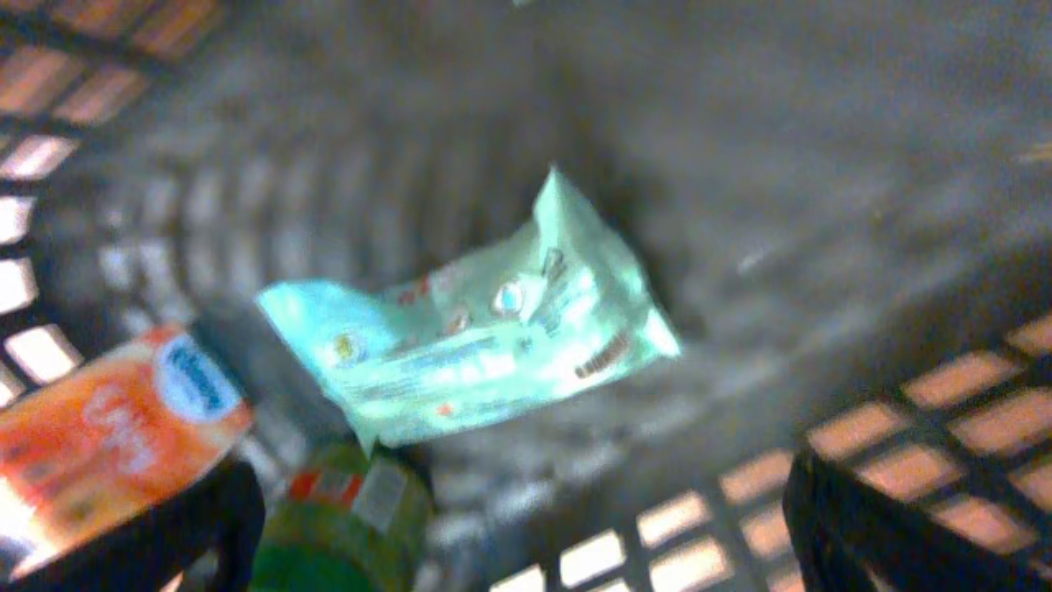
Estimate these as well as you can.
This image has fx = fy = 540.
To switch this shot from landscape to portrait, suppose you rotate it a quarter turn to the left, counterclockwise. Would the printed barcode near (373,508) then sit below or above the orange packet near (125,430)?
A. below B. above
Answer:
B
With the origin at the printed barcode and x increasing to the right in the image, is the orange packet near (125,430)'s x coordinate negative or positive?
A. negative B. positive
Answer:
A
